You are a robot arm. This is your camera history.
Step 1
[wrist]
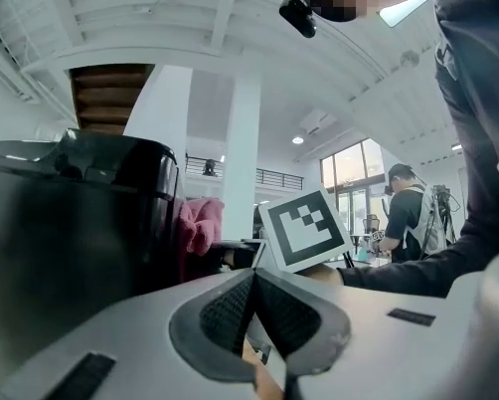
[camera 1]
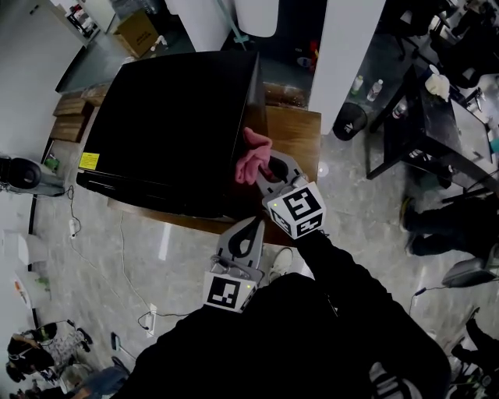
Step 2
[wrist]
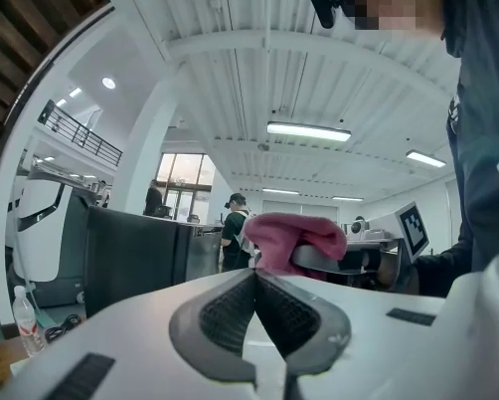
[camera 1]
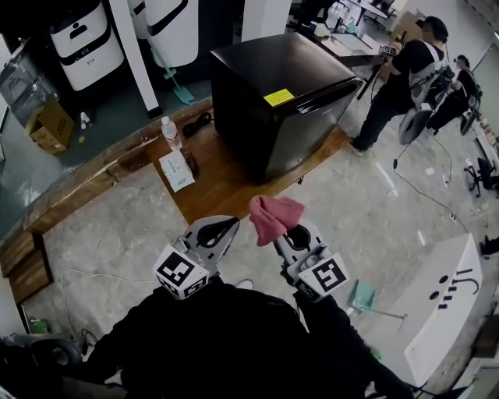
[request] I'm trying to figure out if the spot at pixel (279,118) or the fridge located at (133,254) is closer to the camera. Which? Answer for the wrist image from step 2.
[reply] fridge located at (133,254)
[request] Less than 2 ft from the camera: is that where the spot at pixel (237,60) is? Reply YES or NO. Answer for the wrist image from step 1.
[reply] NO
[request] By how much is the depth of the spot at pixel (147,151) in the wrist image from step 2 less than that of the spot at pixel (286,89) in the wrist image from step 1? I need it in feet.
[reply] 1.0
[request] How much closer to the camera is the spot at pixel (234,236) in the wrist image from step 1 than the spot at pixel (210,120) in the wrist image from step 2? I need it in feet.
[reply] 4.8
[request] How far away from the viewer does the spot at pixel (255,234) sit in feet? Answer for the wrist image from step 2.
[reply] 0.5
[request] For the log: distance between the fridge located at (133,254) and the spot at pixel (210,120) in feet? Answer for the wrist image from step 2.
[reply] 8.7
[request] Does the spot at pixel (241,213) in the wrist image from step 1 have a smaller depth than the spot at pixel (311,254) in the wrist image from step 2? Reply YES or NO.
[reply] NO
